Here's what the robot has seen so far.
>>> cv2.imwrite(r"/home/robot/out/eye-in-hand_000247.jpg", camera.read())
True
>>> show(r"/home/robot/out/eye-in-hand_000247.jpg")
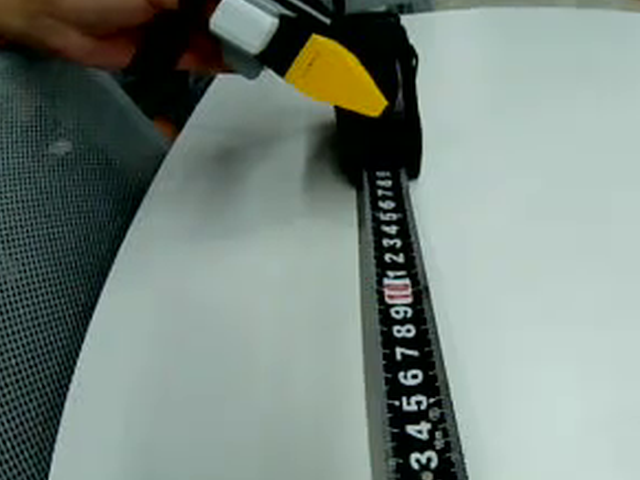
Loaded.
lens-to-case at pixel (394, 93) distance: 0.239 m.
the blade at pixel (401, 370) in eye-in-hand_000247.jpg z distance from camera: 0.151 m.
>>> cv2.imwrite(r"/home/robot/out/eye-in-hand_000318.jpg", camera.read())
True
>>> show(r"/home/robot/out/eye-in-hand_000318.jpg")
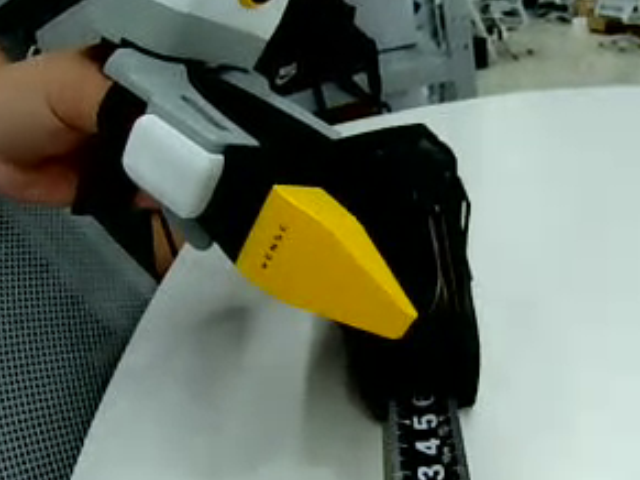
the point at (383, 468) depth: 0.147 m.
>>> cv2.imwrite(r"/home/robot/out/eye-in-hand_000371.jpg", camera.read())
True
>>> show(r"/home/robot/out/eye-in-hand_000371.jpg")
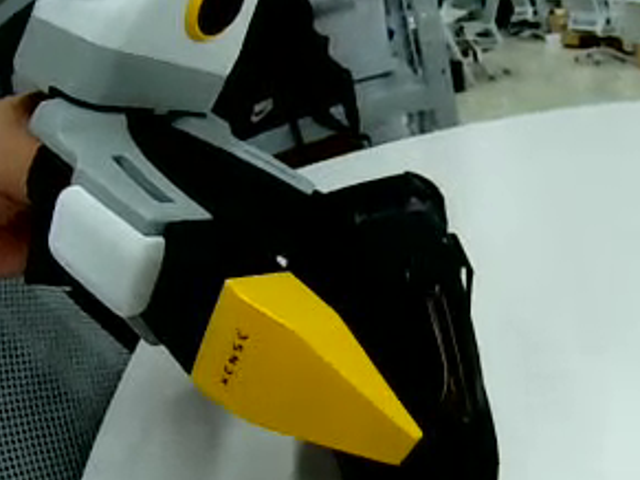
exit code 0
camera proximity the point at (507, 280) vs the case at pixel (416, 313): The case at pixel (416, 313).
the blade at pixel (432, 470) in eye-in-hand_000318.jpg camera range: 0.127 m.
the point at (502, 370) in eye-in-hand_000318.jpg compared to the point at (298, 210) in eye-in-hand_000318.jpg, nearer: The point at (298, 210) in eye-in-hand_000318.jpg.
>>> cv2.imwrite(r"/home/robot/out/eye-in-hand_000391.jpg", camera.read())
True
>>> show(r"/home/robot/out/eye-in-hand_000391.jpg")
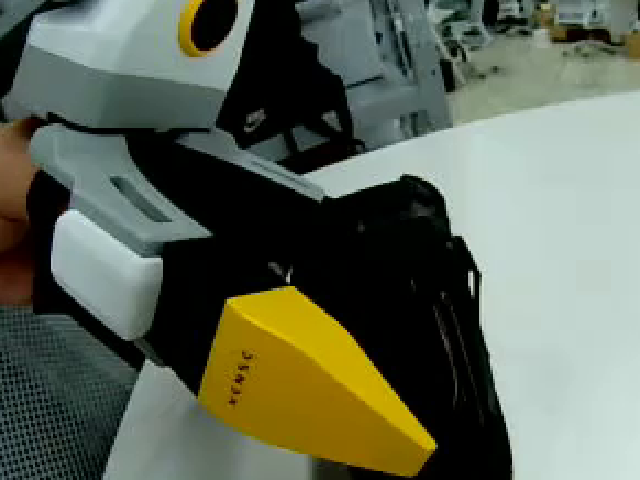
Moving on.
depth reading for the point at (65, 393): 0.242 m.
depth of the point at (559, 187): 0.284 m.
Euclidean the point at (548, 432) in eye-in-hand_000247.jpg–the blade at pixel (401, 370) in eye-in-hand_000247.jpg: 0.054 m.
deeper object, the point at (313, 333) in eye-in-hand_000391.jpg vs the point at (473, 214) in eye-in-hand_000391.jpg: The point at (473, 214) in eye-in-hand_000391.jpg.
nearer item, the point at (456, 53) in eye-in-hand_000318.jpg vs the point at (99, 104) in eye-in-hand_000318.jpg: The point at (99, 104) in eye-in-hand_000318.jpg.
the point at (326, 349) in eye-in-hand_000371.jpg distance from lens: 0.099 m.
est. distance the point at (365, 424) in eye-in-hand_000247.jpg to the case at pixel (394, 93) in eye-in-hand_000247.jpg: 0.168 m.
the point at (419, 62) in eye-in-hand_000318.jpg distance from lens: 1.015 m.
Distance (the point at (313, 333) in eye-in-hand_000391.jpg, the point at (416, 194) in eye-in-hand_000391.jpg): 0.074 m.
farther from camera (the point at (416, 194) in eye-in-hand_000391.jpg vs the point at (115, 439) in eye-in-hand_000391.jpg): The point at (115, 439) in eye-in-hand_000391.jpg.
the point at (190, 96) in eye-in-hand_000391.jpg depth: 0.146 m.
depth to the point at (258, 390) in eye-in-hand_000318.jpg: 0.201 m.
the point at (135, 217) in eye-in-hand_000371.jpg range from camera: 0.102 m.
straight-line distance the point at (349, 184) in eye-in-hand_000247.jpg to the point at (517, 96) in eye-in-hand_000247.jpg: 0.157 m.
